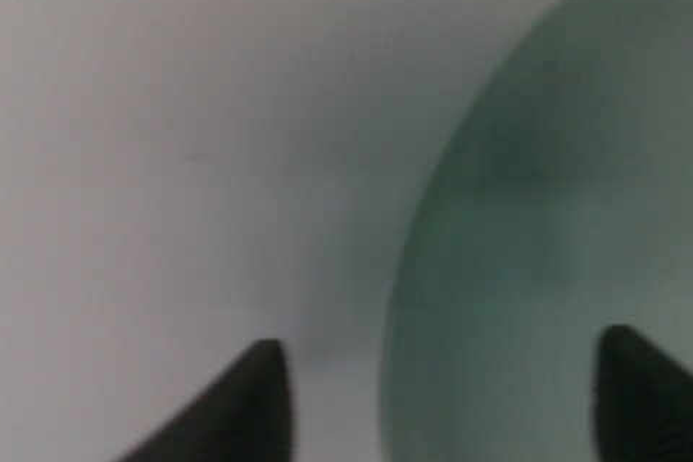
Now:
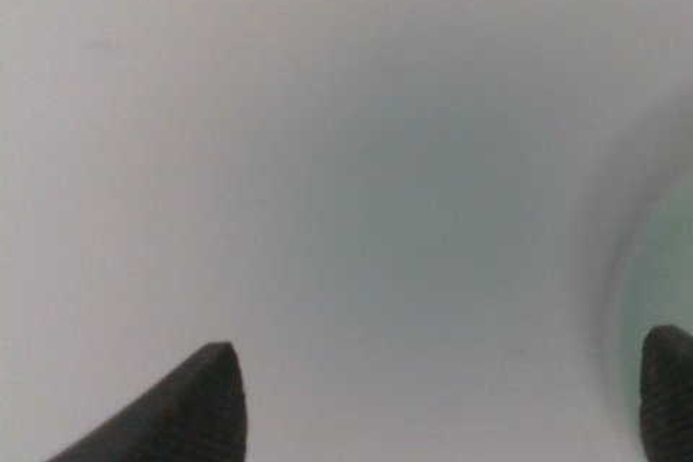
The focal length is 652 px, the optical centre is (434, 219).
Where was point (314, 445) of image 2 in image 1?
out of view
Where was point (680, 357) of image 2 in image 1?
on the gripper
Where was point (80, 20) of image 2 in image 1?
out of view
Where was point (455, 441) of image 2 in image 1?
out of view
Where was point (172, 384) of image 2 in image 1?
on the gripper
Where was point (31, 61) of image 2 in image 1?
out of view
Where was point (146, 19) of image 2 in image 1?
out of view
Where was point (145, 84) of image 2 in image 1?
out of view
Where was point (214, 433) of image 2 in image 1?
on the gripper
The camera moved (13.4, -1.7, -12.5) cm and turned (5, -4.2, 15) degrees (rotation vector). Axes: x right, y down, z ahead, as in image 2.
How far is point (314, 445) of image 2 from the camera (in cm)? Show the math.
Same point in image 1: out of view, so can't triangulate
Estimated depth ≈ 26.9 cm
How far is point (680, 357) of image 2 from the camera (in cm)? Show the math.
Same point in image 1: it moves with the camera, so can't triangulate
Estimated depth ≈ 10.2 cm
